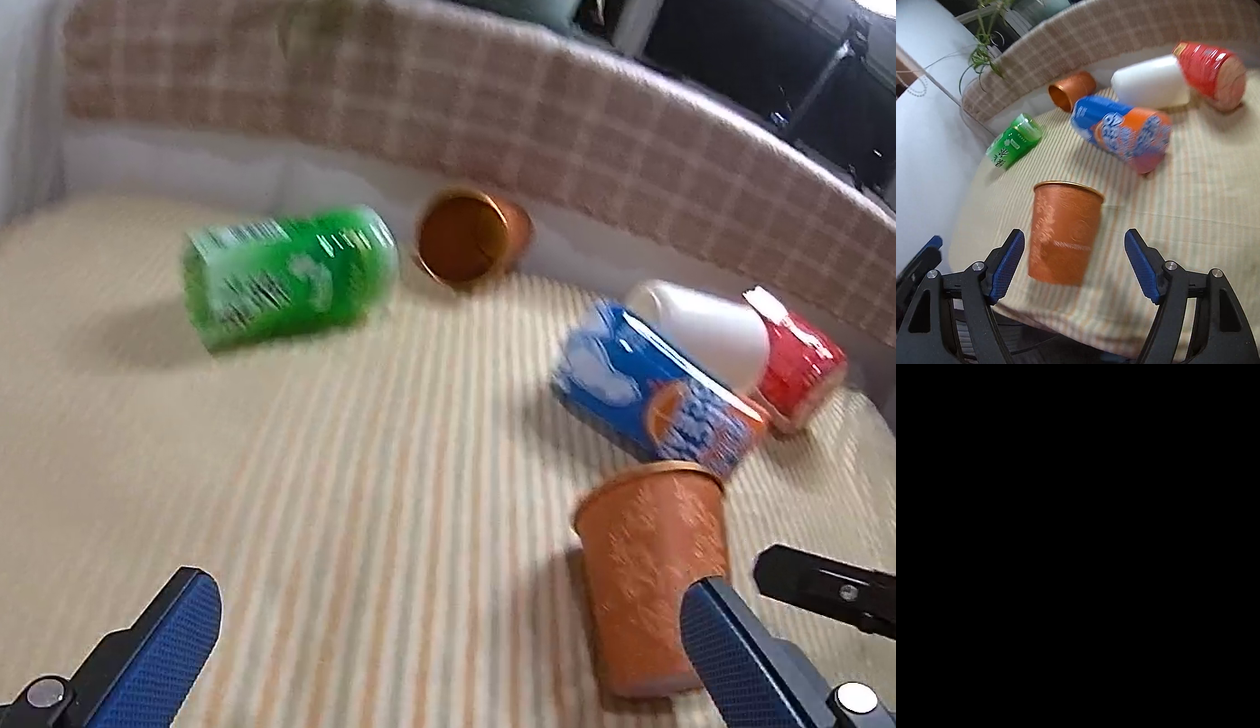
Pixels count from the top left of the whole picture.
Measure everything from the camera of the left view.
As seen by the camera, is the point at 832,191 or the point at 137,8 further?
the point at 832,191

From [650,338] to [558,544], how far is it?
0.129m

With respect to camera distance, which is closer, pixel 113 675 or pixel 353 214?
pixel 113 675

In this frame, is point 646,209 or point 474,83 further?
point 646,209

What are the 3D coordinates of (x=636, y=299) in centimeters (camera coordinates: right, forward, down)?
(13.4, 37.8, -4.8)

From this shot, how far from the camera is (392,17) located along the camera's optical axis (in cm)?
35.4

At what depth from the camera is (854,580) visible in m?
0.132

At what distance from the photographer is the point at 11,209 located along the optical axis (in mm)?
361

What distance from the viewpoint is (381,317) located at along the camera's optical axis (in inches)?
14.12

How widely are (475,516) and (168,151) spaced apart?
39.1cm

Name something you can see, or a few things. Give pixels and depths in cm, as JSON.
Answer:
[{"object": "table", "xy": [308, 526], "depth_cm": 22.3}, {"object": "smaller orange cup", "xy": [469, 235], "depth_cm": 42.5}, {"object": "checked cushion", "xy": [489, 92], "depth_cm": 39.0}, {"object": "green can", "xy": [285, 287], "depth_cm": 28.9}]

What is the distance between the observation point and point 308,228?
0.995 ft

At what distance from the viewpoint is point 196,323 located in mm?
294

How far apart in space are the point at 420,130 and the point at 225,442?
0.940 ft

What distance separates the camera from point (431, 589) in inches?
8.49

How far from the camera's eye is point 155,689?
0.071 metres

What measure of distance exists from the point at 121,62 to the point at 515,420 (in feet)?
1.376

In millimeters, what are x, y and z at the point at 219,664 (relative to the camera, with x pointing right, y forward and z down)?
(-82, 164, 105)
